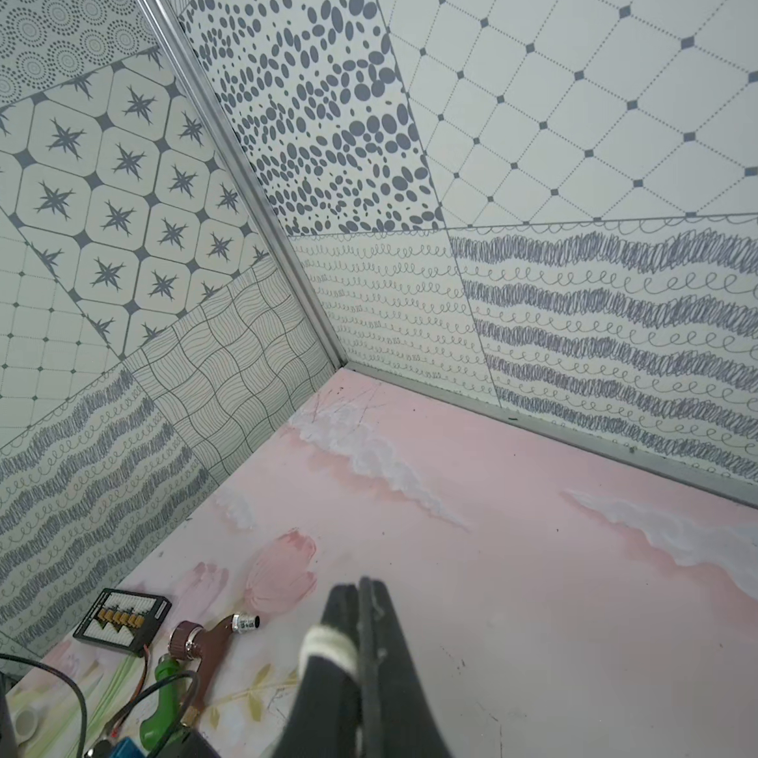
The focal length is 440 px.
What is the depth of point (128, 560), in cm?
75.5
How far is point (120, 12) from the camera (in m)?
0.622
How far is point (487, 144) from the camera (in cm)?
42.0
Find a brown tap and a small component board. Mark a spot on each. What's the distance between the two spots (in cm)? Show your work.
Brown tap: at (200, 645), depth ~ 51.5 cm
Small component board: at (122, 621), depth ~ 60.8 cm
Gap across the image ~ 14.4 cm
Depth gap = 60.8 - 51.5 = 9.3 cm
Total distance = sqrt(gap across the image**2 + depth gap**2) = sqrt(14.4**2 + 9.3**2) = 17.1 cm
